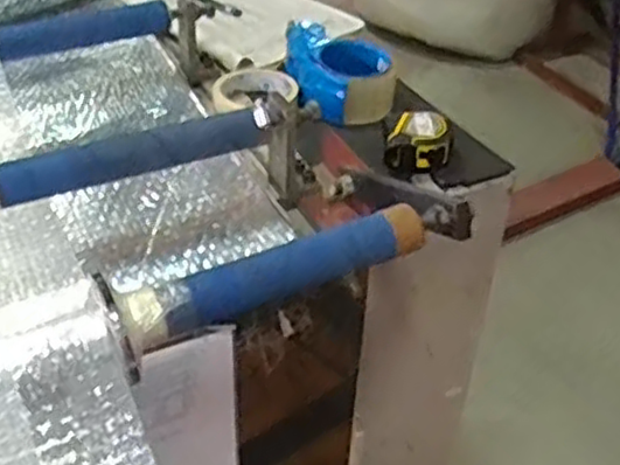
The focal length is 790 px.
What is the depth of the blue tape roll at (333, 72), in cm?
88.4
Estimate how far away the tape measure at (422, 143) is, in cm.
79.2
